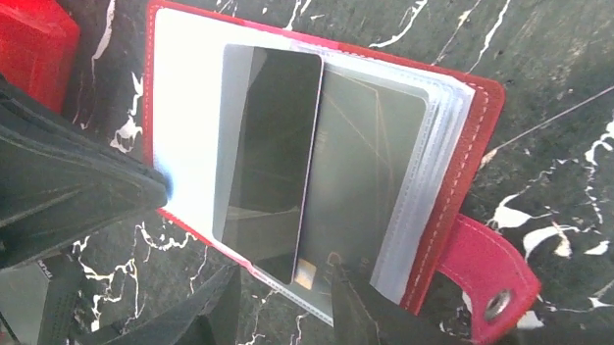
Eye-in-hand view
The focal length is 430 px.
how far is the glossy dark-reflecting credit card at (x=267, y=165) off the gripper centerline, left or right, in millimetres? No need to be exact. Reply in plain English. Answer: Best guess: 7 mm to the left.
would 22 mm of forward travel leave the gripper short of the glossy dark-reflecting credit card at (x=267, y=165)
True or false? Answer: True
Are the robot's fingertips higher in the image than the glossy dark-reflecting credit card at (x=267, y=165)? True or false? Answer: False.
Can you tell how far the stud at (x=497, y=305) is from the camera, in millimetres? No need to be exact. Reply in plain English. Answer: Depth: 115 mm.
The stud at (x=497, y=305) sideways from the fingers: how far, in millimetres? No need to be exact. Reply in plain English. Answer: That's 58 mm to the right.
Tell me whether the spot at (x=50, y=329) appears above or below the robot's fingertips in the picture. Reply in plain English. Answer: The spot at (x=50, y=329) appears below the robot's fingertips in the picture.
